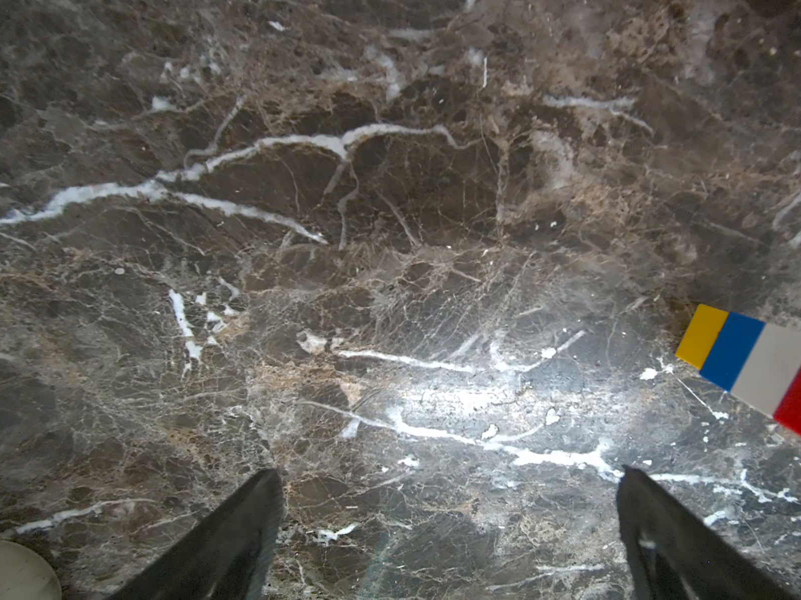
Query: does the gripper need to shift right to line up with the blue block located at column 741, row 330
Answer in JSON.
Result: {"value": true}
Query: How much approach distance remains between the fingertips and the blue block located at column 741, row 330 in m? A rough figure will do. Answer in JSON.
Result: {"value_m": 0.07}
